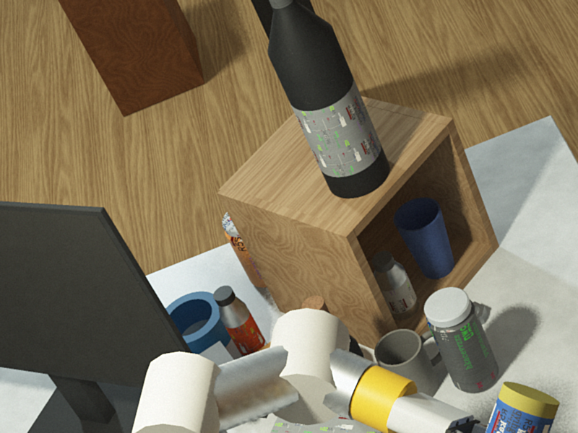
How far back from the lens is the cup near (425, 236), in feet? 6.4 ft.
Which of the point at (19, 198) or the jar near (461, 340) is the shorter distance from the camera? The jar near (461, 340).
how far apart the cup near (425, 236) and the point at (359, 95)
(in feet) 0.9 ft.
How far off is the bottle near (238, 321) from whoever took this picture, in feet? 6.5 ft.
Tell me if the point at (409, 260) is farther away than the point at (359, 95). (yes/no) Yes.
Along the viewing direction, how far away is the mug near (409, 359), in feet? 6.2 ft.
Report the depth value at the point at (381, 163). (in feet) 6.0 ft.
